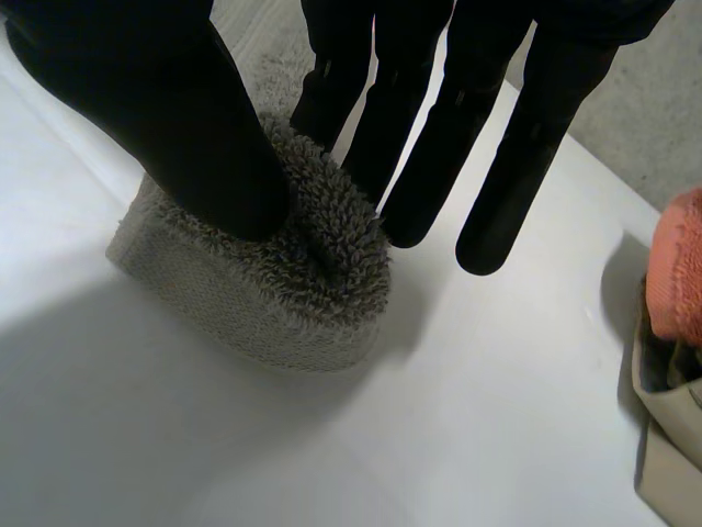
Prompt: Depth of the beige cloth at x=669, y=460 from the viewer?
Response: About 7.3 in

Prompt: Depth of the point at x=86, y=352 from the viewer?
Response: About 4.3 in

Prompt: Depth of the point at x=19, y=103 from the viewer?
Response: About 5.7 in

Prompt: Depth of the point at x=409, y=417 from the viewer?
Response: About 5.7 in

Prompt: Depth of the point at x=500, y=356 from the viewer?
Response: About 7.4 in

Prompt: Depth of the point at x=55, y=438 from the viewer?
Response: About 3.8 in

